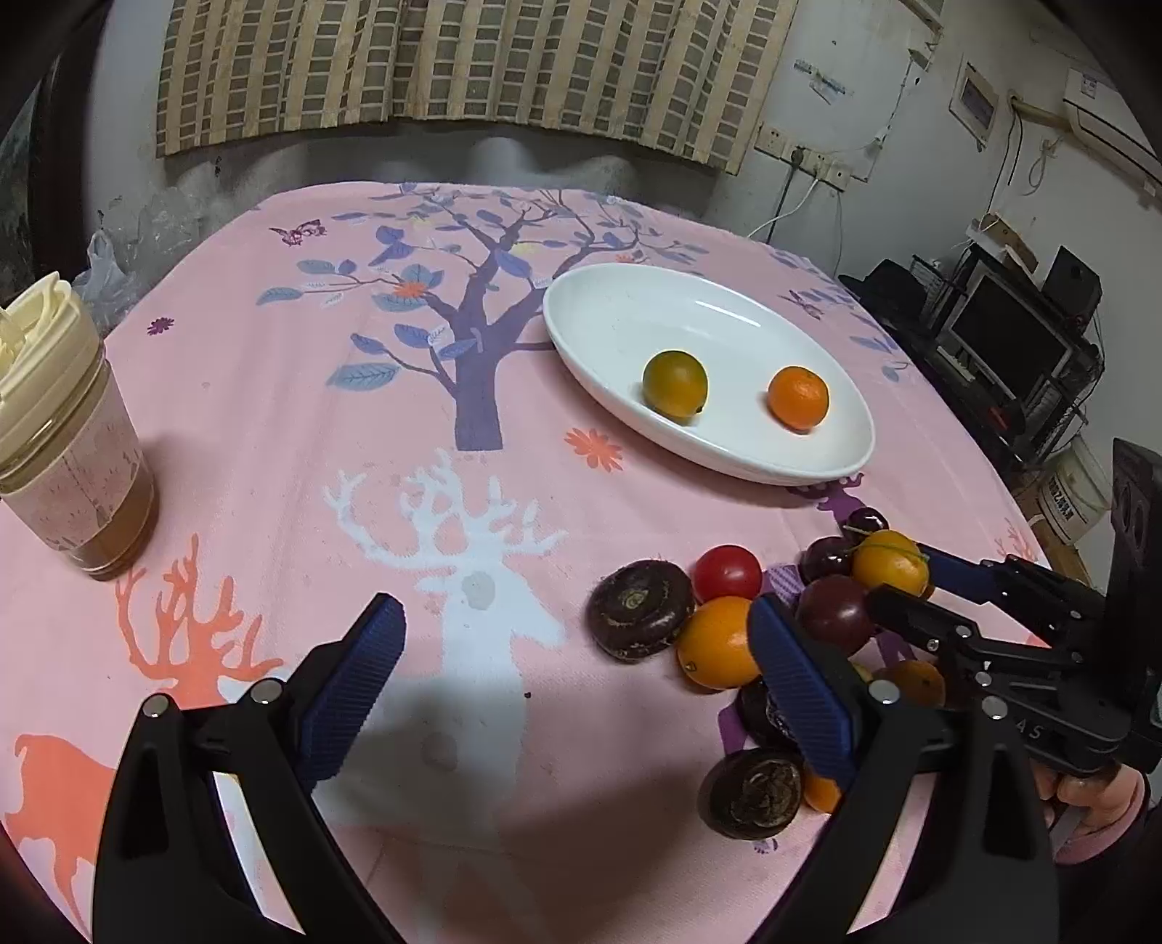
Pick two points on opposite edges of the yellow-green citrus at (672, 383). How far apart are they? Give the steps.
Physical span: about 4.0 cm
Endpoints: (644, 369), (706, 400)
Apparent span = sqrt((706 - 644)^2 + (400 - 369)^2) = 69 px
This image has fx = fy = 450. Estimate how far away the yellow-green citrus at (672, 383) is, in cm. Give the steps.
Depth = focal length * physical span / apparent span = 450 * 4.0 / 69 = 26.1 cm
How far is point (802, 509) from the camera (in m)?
0.24
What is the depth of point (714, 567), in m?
0.18
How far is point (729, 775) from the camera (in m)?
0.13
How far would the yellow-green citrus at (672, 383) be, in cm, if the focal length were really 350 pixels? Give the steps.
Depth = focal length * physical span / apparent span = 350 * 4.0 / 69 = 20.3 cm
